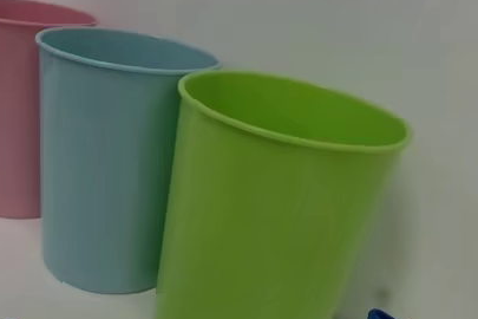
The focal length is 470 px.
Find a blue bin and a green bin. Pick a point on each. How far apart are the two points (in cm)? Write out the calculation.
Blue bin: at (106, 160), depth: about 38.4 cm
Green bin: at (272, 235), depth: about 29.3 cm
Gap across the image: about 13.2 cm
Depth gap = 38.4 - 29.3 = 9.1 cm
Straight-line distance = sqrt(gap across the image^2 + depth gap^2) = sqrt(13.2^2 + 9.1^2) = 16.0 cm
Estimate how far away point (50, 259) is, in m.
0.465
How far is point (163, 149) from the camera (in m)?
0.387
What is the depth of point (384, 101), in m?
0.383
